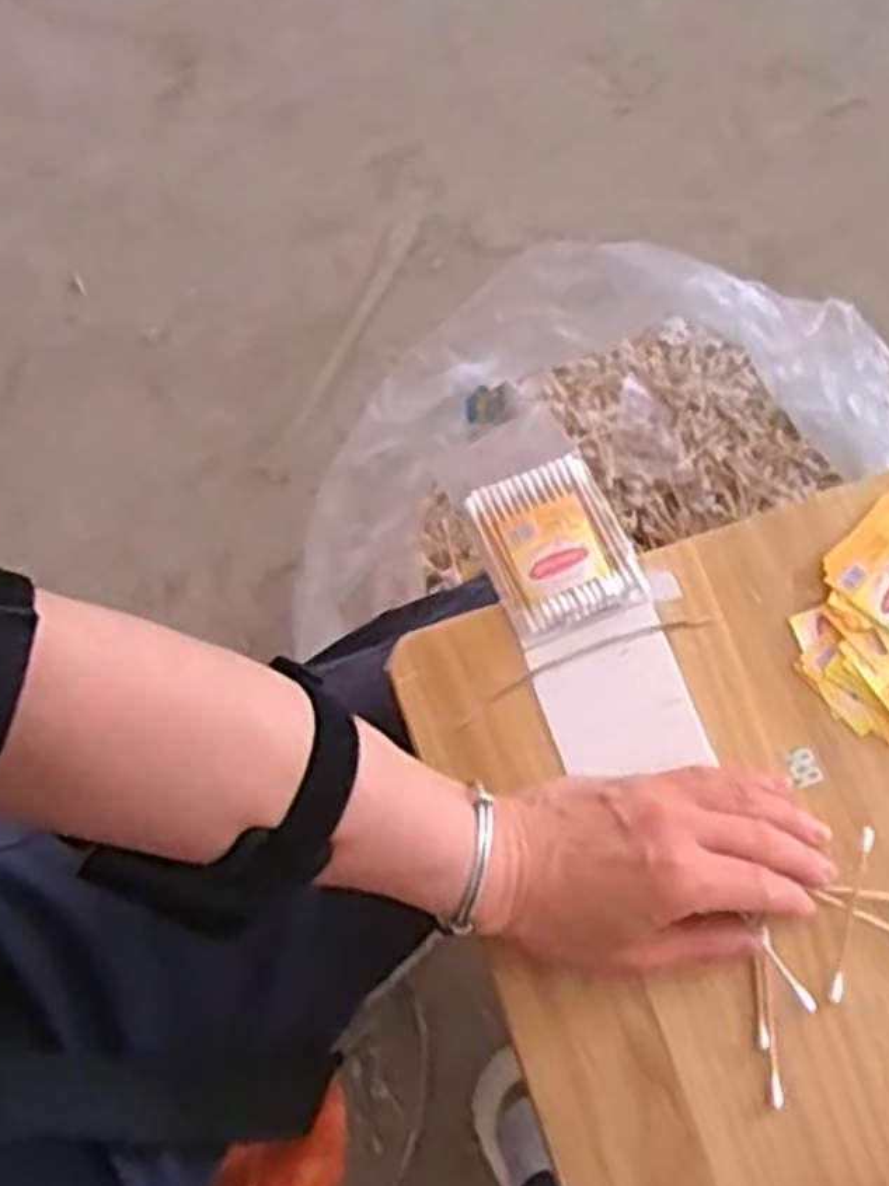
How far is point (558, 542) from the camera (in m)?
0.494
